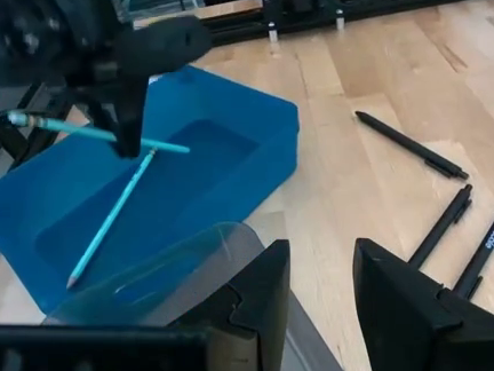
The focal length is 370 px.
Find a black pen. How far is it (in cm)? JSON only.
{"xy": [452, 171], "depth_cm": 34.5}
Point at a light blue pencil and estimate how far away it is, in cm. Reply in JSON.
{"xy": [101, 233], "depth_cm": 35.2}
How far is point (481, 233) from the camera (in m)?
0.304
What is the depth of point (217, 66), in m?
0.554
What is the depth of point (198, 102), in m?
0.449
